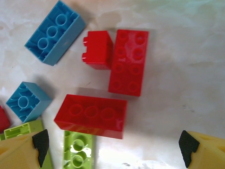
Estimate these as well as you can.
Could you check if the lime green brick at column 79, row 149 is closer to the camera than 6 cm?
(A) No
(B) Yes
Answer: A
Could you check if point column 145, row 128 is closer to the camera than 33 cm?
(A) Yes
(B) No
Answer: A
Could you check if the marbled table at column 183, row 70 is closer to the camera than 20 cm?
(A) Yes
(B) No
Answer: A
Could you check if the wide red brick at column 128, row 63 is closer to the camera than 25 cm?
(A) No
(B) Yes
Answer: B
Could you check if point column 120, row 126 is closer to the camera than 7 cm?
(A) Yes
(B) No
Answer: B
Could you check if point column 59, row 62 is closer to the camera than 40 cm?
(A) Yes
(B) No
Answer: A
